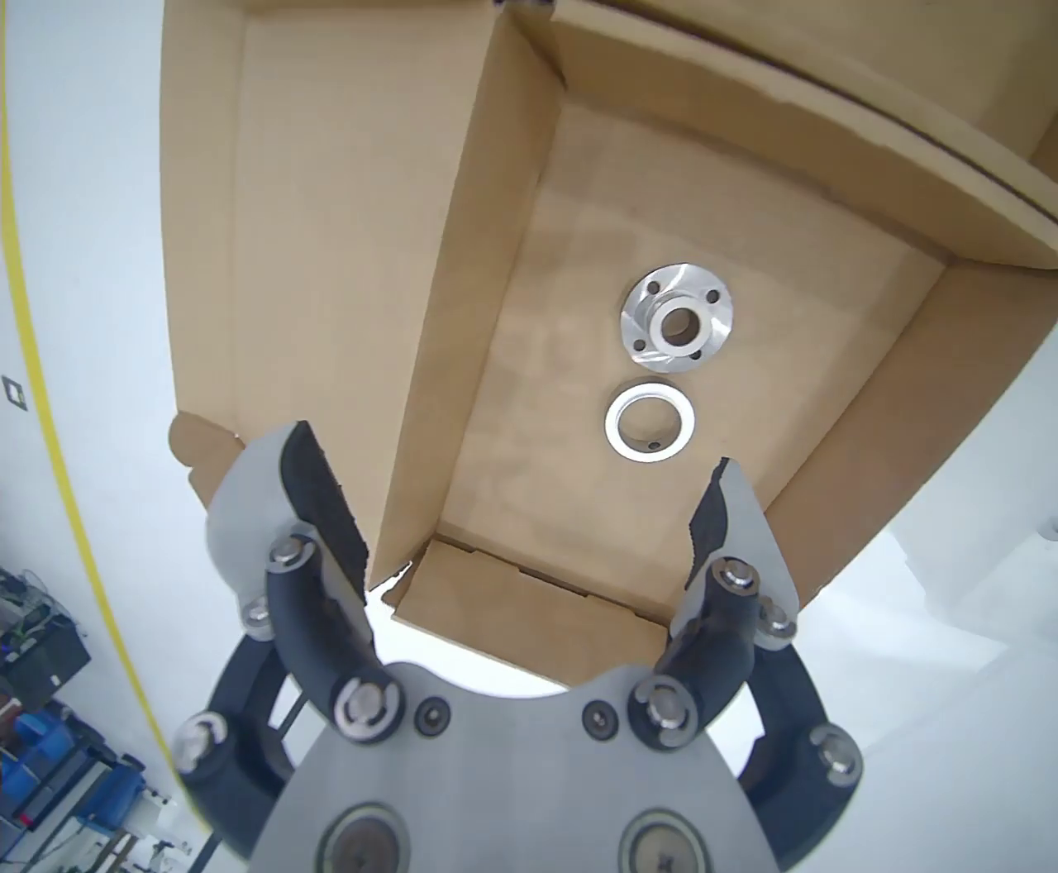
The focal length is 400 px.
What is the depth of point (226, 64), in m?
0.218
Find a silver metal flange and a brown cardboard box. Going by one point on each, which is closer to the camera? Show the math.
Silver metal flange: at (666, 310), depth ≈ 18.9 cm
Brown cardboard box: at (417, 210), depth ≈ 16.2 cm
Depths: 16.2 < 18.9
Closer to the camera: brown cardboard box
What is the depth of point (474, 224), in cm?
17.1
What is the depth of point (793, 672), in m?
0.072
